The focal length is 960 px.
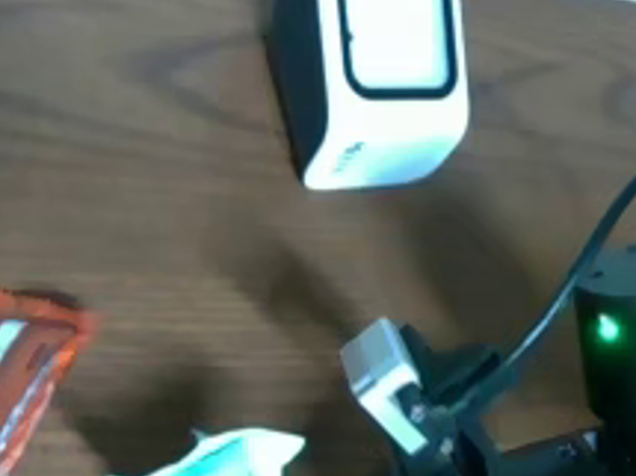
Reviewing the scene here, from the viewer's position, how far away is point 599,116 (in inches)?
26.45

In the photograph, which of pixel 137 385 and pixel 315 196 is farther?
pixel 315 196

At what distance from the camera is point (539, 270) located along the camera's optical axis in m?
0.594

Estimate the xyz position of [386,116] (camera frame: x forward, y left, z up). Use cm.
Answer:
(50.1, -3.6, 6.1)

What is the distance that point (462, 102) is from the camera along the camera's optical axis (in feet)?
1.716

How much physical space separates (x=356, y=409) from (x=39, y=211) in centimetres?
18.6

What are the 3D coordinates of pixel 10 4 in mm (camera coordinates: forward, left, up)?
(501, 153, 116)

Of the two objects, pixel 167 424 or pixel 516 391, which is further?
pixel 516 391

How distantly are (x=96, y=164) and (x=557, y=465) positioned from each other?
266 mm

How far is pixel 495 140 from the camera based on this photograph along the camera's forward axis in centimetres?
61.7

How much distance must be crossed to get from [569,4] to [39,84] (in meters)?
0.392

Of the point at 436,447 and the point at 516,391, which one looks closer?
the point at 436,447

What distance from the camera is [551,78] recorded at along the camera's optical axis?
0.663 meters

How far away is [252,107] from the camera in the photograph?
54.3cm

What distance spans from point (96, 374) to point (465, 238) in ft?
0.786

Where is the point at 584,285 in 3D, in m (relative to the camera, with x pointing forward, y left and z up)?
(0.366, -0.103, -0.018)

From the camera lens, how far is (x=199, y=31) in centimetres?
54.6

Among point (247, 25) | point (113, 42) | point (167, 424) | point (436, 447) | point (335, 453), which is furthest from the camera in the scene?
point (247, 25)

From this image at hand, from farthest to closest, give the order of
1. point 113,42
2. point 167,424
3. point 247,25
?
1. point 247,25
2. point 113,42
3. point 167,424

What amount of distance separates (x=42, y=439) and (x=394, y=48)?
0.850ft

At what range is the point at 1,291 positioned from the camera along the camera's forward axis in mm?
442

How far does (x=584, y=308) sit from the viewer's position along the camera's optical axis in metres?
0.366

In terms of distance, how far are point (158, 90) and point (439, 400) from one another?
0.255m
